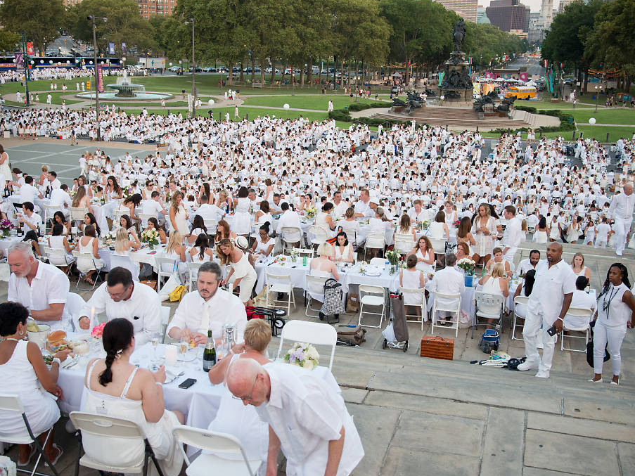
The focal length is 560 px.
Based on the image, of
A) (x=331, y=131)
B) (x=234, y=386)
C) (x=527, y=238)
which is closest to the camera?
(x=234, y=386)

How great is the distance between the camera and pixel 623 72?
66.9m

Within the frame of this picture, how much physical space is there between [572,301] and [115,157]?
82.2 ft

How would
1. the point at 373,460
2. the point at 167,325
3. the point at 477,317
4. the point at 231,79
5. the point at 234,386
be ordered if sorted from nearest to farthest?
1. the point at 234,386
2. the point at 373,460
3. the point at 167,325
4. the point at 477,317
5. the point at 231,79

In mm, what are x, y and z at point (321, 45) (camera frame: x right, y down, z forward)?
(426, -23810, 69108)

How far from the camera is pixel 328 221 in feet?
41.1

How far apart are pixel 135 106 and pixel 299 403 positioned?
53.6m

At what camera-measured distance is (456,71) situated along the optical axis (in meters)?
49.1

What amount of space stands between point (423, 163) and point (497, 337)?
62.6ft

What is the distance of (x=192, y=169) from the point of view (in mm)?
21710

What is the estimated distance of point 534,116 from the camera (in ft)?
165

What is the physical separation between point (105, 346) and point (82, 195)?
10.5 metres

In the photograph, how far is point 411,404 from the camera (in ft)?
18.2

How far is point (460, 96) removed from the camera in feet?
161

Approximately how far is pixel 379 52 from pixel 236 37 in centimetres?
1940

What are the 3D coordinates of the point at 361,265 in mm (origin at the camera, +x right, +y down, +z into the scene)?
(819, 508, 10330)

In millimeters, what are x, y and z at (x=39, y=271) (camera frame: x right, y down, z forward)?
(-3181, 378, 6366)

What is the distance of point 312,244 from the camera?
13.0 m

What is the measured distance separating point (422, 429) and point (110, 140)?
34240 millimetres

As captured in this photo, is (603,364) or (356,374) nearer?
(356,374)

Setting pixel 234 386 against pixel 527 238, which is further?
pixel 527 238

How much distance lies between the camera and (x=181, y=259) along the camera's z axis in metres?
10.3

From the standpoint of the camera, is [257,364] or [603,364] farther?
[603,364]
